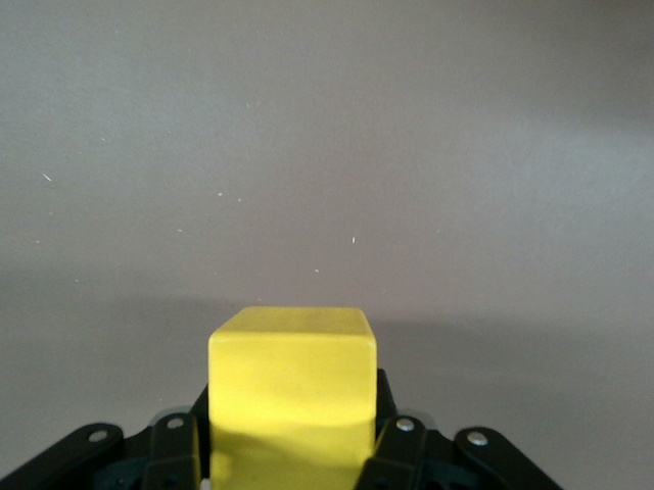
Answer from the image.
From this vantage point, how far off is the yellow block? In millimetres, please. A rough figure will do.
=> about 112 mm
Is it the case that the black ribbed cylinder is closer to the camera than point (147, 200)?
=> I can't spot any black ribbed cylinder.
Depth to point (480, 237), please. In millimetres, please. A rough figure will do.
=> about 259 mm
